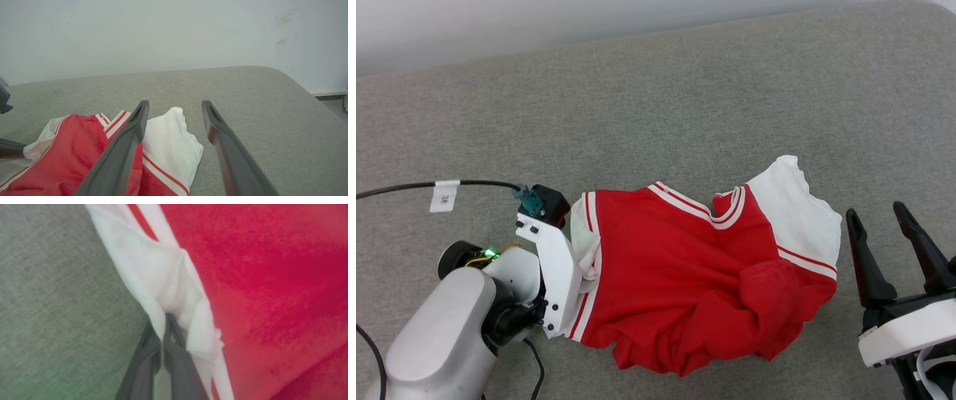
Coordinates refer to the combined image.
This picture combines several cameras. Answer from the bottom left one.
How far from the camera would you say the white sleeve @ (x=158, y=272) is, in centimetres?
8.4 cm

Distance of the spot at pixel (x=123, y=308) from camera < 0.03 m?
no

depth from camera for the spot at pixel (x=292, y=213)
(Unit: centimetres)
10.3 cm

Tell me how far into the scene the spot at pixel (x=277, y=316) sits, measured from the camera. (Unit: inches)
4.0 in

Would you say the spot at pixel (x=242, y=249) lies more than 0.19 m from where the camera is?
no

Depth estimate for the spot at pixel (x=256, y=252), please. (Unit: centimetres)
9.8 cm

